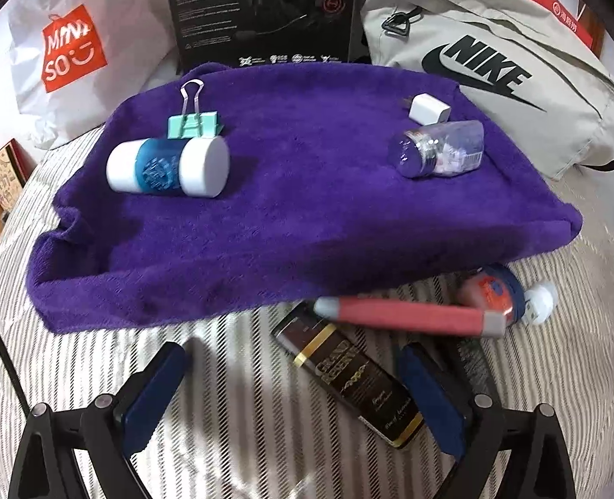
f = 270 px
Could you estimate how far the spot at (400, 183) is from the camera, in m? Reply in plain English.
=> In this image, the depth of the spot at (400, 183) is roughly 0.162 m.
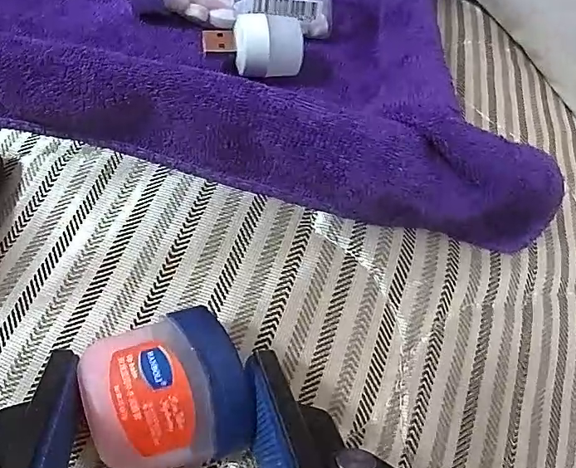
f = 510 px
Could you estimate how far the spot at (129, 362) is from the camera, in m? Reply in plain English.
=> In this image, the depth of the spot at (129, 362) is roughly 0.103 m.
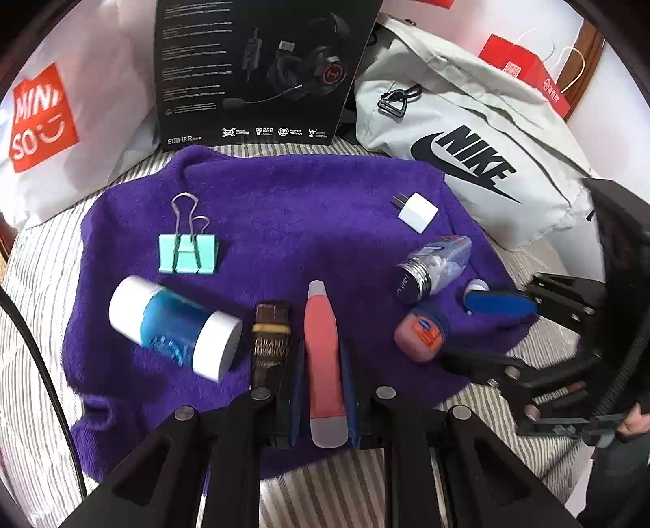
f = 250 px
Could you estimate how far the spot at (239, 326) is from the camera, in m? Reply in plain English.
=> In this image, the depth of the spot at (239, 326) is roughly 0.125 m.
